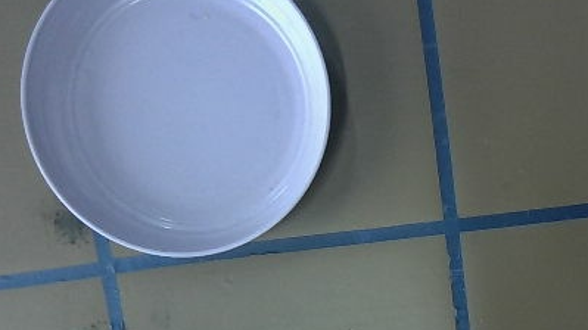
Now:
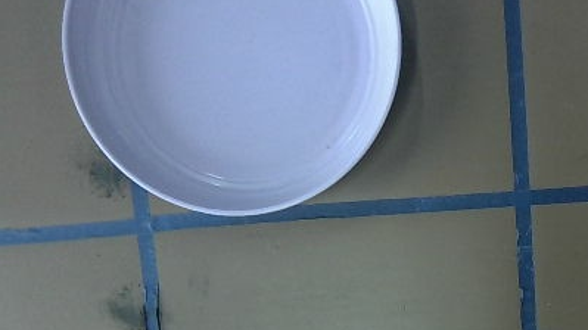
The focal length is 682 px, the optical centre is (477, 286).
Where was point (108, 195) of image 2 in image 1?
[72, 242]
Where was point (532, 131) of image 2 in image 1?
[457, 166]
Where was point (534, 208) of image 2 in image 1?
[462, 235]
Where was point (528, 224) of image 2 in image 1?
[458, 250]
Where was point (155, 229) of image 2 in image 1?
[118, 270]
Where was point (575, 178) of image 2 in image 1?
[498, 206]
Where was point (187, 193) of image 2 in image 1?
[144, 238]
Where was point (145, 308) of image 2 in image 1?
out of view
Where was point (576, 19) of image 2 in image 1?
[491, 63]
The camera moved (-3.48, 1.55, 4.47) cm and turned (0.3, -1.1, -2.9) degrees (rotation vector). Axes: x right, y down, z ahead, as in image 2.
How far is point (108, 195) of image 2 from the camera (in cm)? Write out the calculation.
In image 1: (72, 242)
Lens distortion: small
Corrected for the turn = (72, 242) rotated by (-0.3, 1.1, 2.9) degrees = (92, 226)
Shift in y = 226 - 195 = 31 px
Pixels from centre = 226 - 286 = -60 px
Depth = (focal length · move down - pixels from centre · move ahead) / shift = (682 · 1.55 - (-60) · 4.47) / 31 = (1057.1 - (-268.2)) / 31 = 1325.3 / 31 = 42.8 cm
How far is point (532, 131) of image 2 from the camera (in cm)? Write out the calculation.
In image 1: (457, 166)
Lens distortion: small
Corrected for the turn = (457, 166) rotated by (-0.3, 1.1, 2.9) degrees = (476, 169)
Shift in x = 476 - 532 = -56 px
Pixels from centre = 476 - 477 = -1 px
Depth = (focal length · move right - pixels from centre · move ahead) / shift = (682 · (-3.48) - (-1) · 4.47) / (-56) = (-2373.36 - (-4.47)) / (-56) = -2368.89 / (-56) = 42.3 cm
